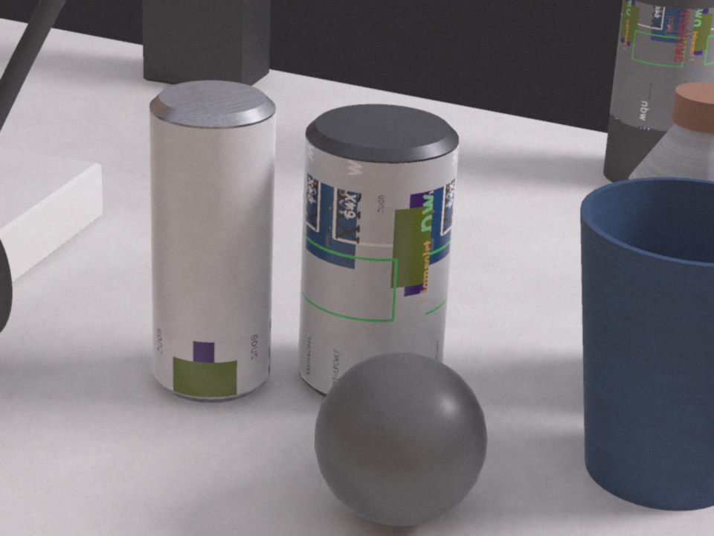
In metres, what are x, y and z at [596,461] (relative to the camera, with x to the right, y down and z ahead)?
(0.098, 0.079, 0.625)

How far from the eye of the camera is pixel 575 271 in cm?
82.3

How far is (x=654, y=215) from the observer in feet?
2.092

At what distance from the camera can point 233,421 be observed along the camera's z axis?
2.175 ft

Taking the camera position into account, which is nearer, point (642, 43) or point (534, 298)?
point (534, 298)

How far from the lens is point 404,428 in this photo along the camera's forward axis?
0.558 meters

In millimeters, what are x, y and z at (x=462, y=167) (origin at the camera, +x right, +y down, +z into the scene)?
(67, -63, 961)

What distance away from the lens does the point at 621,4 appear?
4.375 feet

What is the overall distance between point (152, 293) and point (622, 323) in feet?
0.690

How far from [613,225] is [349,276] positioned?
0.369ft

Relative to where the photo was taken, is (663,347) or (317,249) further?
(317,249)

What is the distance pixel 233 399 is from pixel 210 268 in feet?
0.221

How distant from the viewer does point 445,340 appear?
0.742 metres

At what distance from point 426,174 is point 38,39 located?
0.888 feet

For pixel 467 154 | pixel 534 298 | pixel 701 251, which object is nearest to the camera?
pixel 701 251

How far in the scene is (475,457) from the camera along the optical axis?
57.2 centimetres

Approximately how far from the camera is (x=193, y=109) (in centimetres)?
62.6
